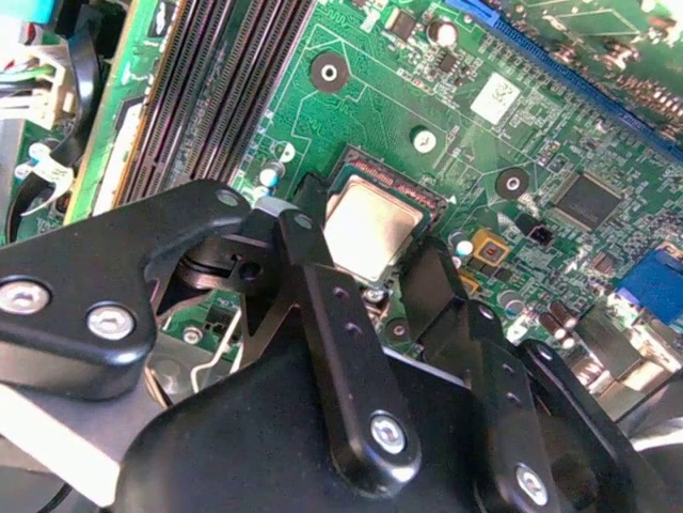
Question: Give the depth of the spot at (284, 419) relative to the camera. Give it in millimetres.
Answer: Approximately 63 mm

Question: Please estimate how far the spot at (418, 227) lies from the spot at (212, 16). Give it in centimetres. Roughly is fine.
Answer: Approximately 9 cm

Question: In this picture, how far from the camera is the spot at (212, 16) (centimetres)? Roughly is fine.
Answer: Approximately 12 cm

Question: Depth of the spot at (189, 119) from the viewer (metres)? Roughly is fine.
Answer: Approximately 0.14 m

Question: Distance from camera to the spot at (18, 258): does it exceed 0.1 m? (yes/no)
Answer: No

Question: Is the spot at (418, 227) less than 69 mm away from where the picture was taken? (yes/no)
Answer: No

